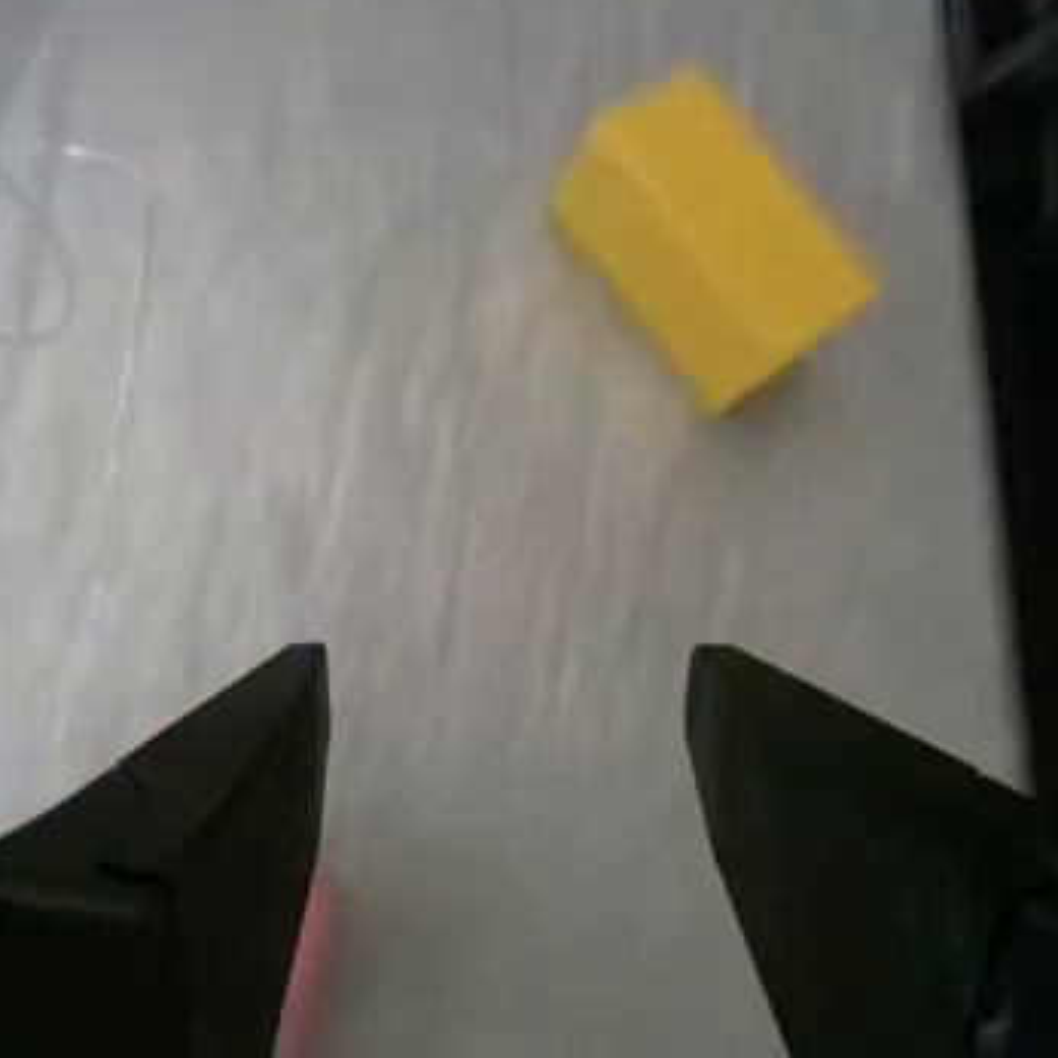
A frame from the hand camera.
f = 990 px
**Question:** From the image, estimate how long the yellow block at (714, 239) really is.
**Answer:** about 6.2 cm

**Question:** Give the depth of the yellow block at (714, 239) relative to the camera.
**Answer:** about 18.9 cm

